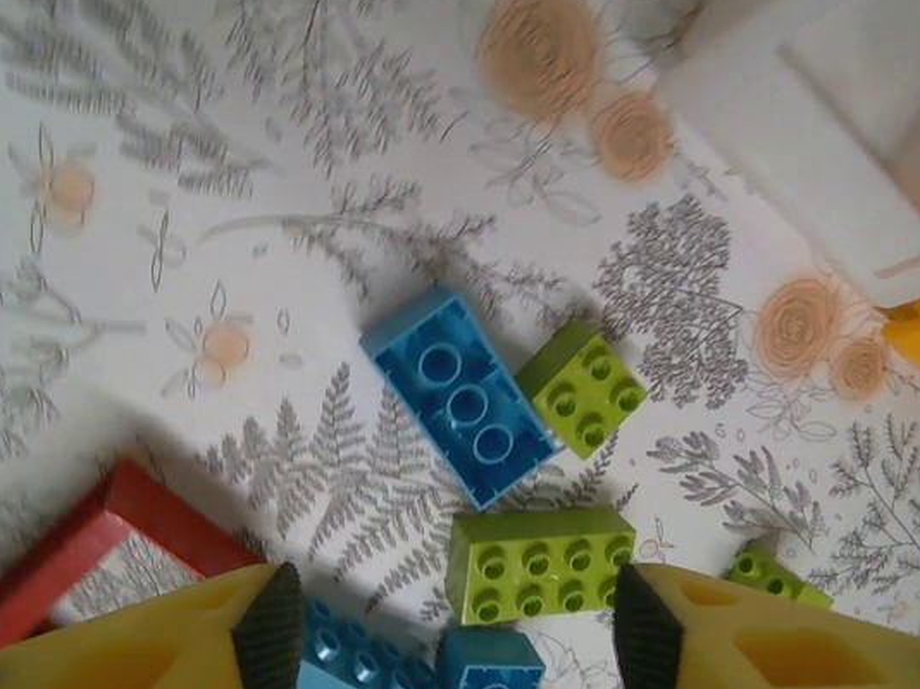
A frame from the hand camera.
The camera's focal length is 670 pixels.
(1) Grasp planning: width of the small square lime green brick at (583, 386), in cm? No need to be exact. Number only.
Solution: 4
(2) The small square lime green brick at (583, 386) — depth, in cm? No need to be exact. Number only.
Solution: 22
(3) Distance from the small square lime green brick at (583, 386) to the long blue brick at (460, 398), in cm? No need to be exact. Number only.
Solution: 4
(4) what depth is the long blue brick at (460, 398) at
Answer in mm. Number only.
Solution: 205
